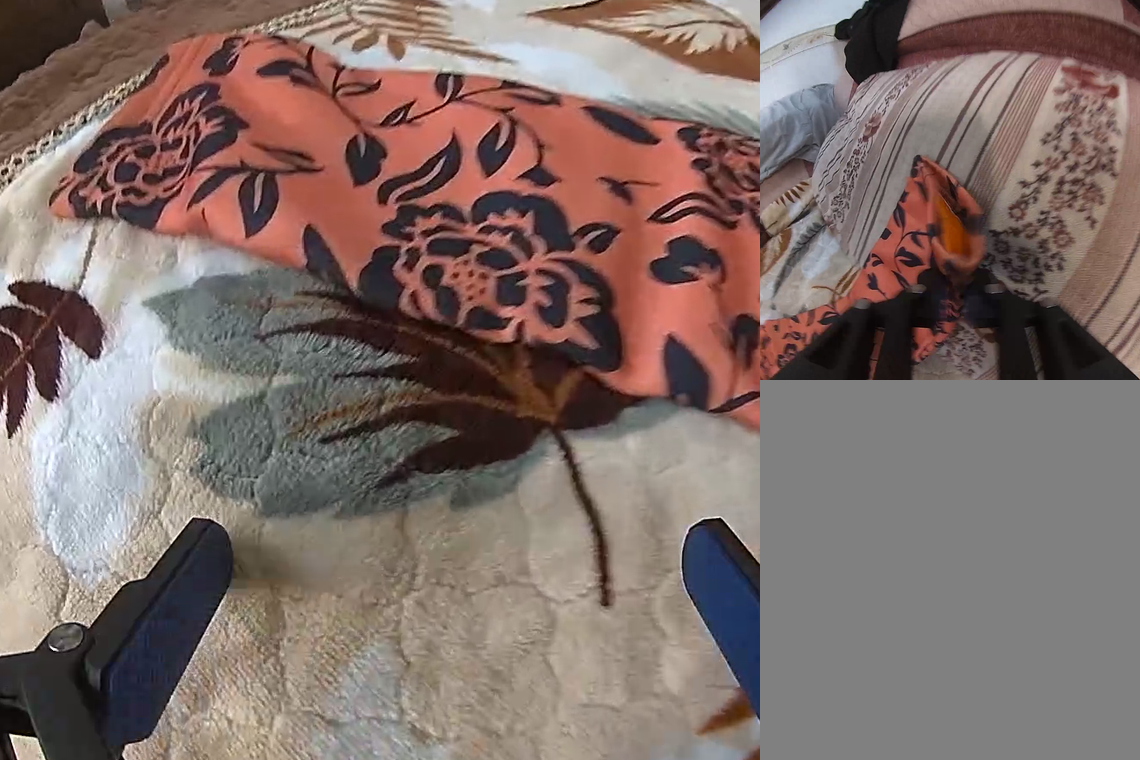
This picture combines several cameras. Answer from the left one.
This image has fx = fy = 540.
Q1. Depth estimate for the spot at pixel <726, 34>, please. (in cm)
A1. 22.9

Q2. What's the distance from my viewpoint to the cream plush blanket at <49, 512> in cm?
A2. 12.2

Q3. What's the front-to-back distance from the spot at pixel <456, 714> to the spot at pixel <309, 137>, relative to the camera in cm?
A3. 7.2

